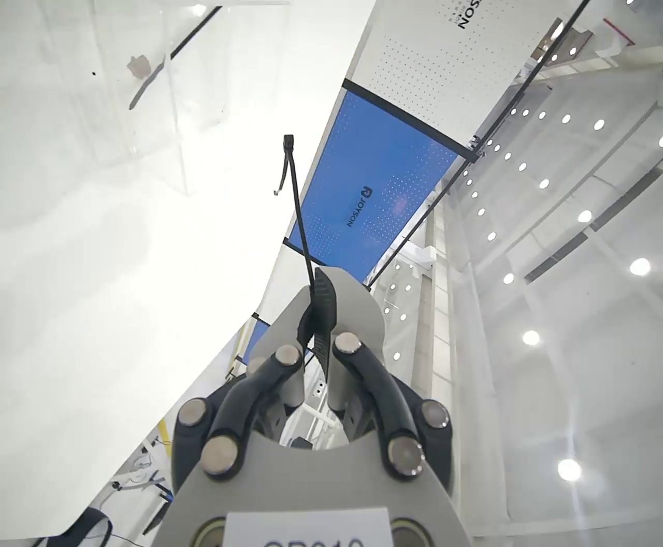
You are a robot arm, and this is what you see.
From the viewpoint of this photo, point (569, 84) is 437.4 centimeters away.
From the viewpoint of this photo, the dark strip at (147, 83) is 13.4 centimeters away.
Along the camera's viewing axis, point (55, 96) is 9.9 centimeters out.
